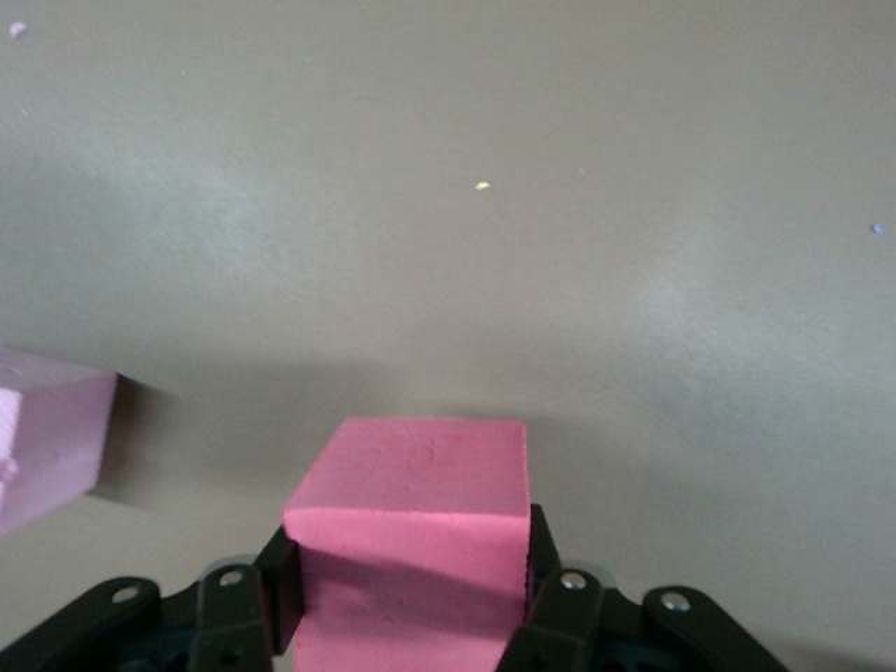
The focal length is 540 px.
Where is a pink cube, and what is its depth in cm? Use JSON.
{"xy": [406, 518], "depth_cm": 12.7}
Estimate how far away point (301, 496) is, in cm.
13.5
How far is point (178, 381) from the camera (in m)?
0.267
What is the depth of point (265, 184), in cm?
26.0
